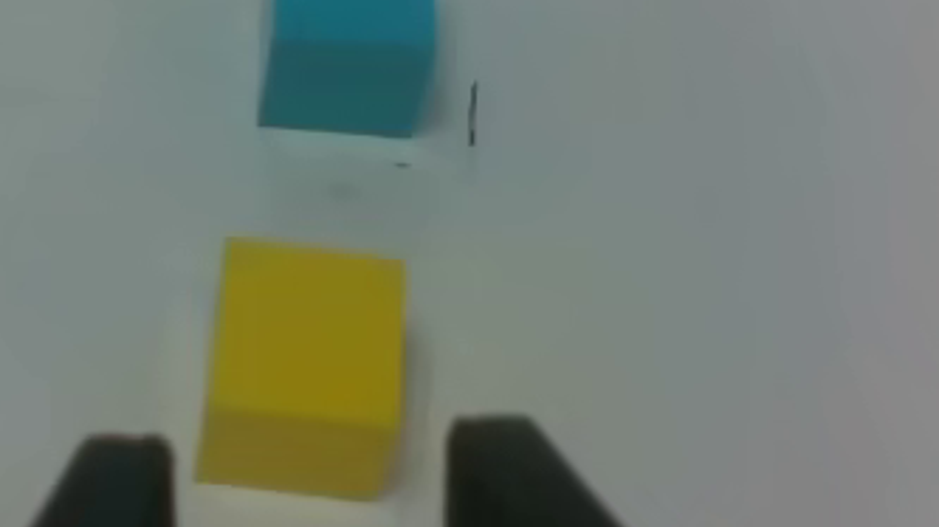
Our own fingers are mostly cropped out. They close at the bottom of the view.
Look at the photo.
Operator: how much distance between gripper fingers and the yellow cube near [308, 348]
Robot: 24.0 centimetres
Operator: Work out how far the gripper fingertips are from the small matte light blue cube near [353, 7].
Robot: 29.8 centimetres
